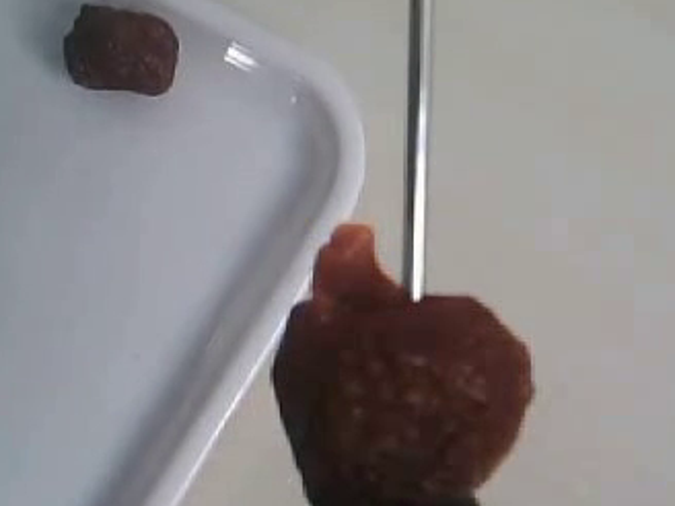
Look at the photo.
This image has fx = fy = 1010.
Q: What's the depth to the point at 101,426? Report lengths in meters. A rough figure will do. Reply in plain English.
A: The z-distance from the camera to the point at 101,426 is 0.24 metres.
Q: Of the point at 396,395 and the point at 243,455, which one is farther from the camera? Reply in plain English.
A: Comparing the point at 243,455 with the point at 396,395, the object at greater depth is the point at 243,455.
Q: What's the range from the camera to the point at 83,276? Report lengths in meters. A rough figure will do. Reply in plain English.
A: Relative to the camera, the point at 83,276 sits at a depth of 0.25 metres.
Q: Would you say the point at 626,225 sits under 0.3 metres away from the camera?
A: Yes.
